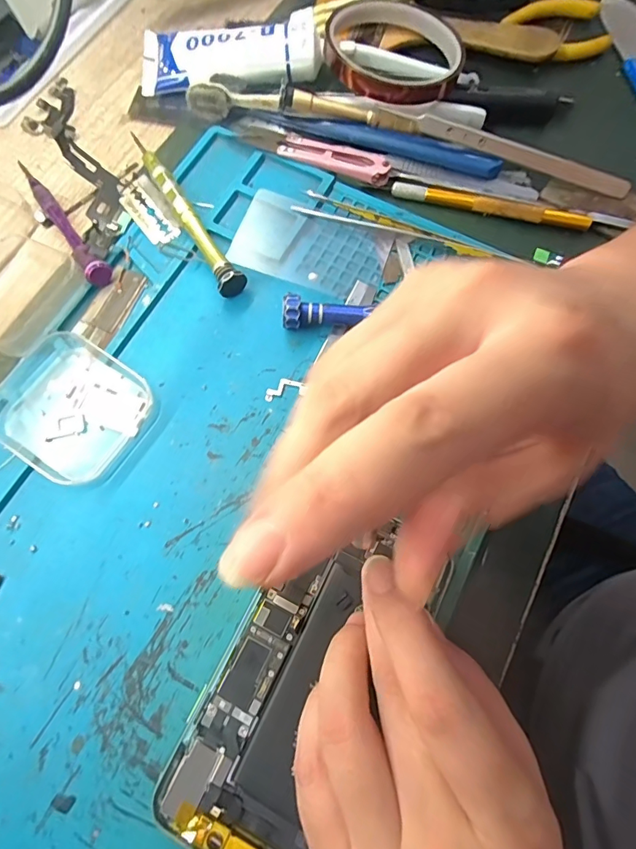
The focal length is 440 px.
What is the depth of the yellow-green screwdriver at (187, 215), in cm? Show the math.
Edge pixels: (133, 133), (233, 297)
Actual size across the view ≈ 11.2 cm
Apparent size = √((233 − 133)² + (297 − 133)²) = 192 px
Depth = focal length × actual size / apparent size = 440 × 11.2 / 192 = 25.7 cm
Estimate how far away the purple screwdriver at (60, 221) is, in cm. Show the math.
Edge pixels: (17, 163), (112, 278)
Actual size across the view ≈ 8.6 cm
Apparent size = √((112 − 17)² + (278 − 163)²) = 149 px
Depth = focal length × actual size / apparent size = 440 × 8.6 / 149 = 25.4 cm
